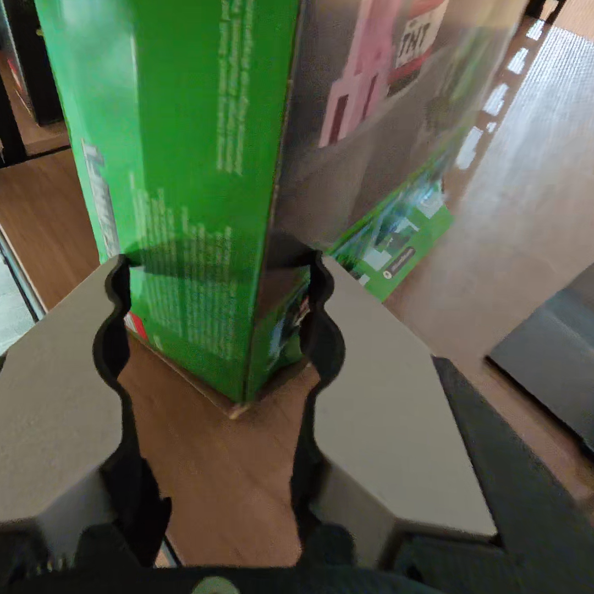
camera distance difference point 566,465 vs point 316,258 (cm): 7.7
point 154,330 depth estimate (cm): 16.1
estimated 3D distance, point 466,565 to point 575,460 (cm): 17.5
